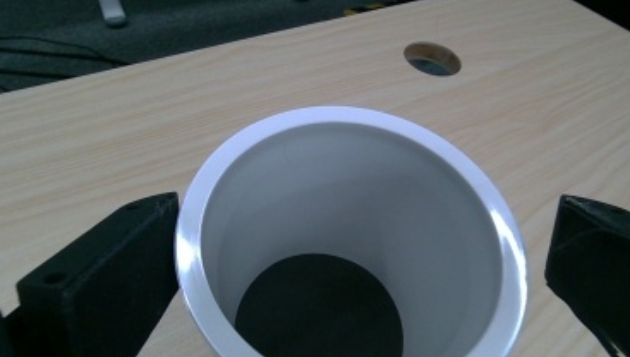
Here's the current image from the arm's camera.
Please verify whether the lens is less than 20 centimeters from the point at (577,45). No.
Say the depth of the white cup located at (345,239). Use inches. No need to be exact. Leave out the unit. 5
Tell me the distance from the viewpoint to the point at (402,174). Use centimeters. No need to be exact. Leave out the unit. 11
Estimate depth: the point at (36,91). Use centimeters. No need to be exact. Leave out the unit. 25
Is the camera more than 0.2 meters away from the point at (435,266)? No.
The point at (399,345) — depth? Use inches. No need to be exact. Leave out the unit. 5
